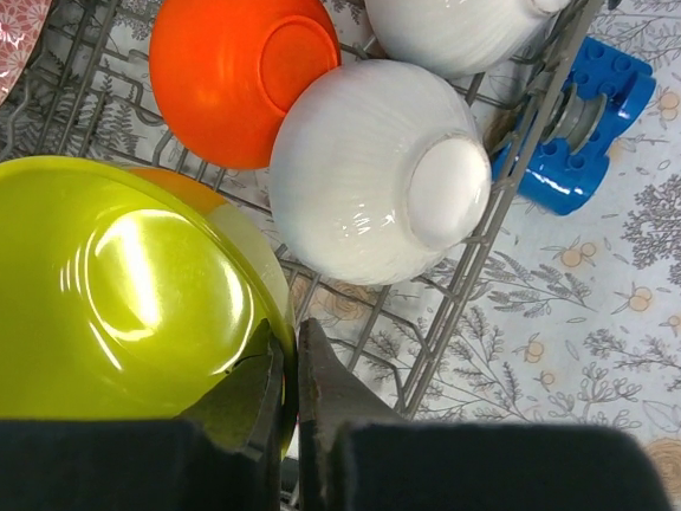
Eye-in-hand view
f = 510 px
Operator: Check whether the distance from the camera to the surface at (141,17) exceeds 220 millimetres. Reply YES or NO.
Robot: YES
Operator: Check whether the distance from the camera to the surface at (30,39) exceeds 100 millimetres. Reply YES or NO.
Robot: YES
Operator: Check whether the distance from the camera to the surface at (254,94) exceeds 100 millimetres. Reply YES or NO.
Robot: YES
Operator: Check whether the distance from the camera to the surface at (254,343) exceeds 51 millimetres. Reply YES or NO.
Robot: YES
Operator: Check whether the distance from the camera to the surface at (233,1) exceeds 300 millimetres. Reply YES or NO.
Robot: NO
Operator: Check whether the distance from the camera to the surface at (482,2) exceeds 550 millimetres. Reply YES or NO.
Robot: NO
